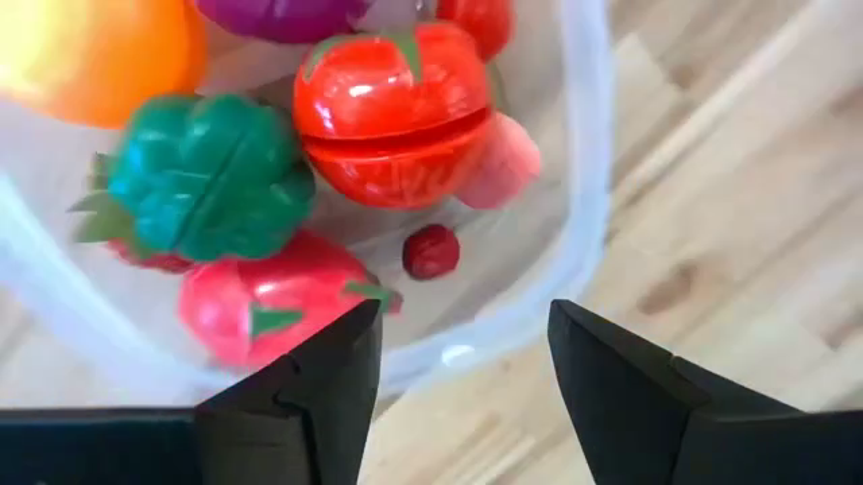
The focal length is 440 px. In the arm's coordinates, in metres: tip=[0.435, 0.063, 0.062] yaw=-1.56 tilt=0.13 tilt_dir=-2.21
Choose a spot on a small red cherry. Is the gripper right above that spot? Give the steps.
Small red cherry: at (433, 248)
Spot straight below the gripper: (445, 230)
Error right in the image ~ -0.005 m
Error up in the image ~ -0.005 m
Image right, in the arm's axes = (cos(yaw), sin(yaw)) = (cos(-1.56), sin(-1.56)) = (0.011, -1.000)
Image up, in the arm's axes = (-sin(yaw), cos(yaw)) = (1.000, 0.011)
Move = error right * image right + error up * image up = -0.005 * (0.011, -1.000) + (-0.005) * (1.000, 0.011) = (-0.005, 0.005) m
New position = tip + move = (0.435, 0.063) + (-0.005, 0.005) = (0.430, 0.068) m
Distance to move = sqrt((-0.005)**2 + 0.005**2) = 0.007 m
Lined up (within 0.02 m)? 0.007 < 0.02, so yes
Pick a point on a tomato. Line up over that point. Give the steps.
Tomato: at (391, 96)
Spot straight below the gripper: (445, 230)
Error right in the image ~ -0.017 m
Error up in the image ~ 0.053 m
Image right, in the arm's axes = (cos(yaw), sin(yaw)) = (cos(-1.56), sin(-1.56)) = (0.011, -1.000)
Image up, in the arm's axes = (-sin(yaw), cos(yaw)) = (1.000, 0.011)
Move = error right * image right + error up * image up = -0.017 * (0.011, -1.000) + 0.053 * (1.000, 0.011) = (0.053, 0.018) m
New position = tip + move = (0.435, 0.063) + (0.053, 0.018) = (0.488, 0.081) m
Distance to move = sqrt(0.053**2 + 0.018**2) = 0.056 m
Lined up before moving (within 0.02 m)? 0.056 >= 0.02, so no
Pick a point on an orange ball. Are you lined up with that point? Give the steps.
Orange ball: at (97, 54)
Spot straight below the gripper: (445, 230)
Error right in the image ~ -0.085 m
Error up in the image ~ 0.063 m
Image right, in the arm's axes = (cos(yaw), sin(yaw)) = (cos(-1.56), sin(-1.56)) = (0.011, -1.000)
Image up, in the arm's axes = (-sin(yaw), cos(yaw)) = (1.000, 0.011)
Move = error right * image right + error up * image up = -0.085 * (0.011, -1.000) + 0.063 * (1.000, 0.011) = (0.062, 0.086) m
New position = tip + move = (0.435, 0.063) + (0.062, 0.086) = (0.497, 0.149) m
Distance to move = sqrt(0.062**2 + 0.086**2) = 0.106 m
Lined up (within 0.02 m)? 0.106 >= 0.02, so no
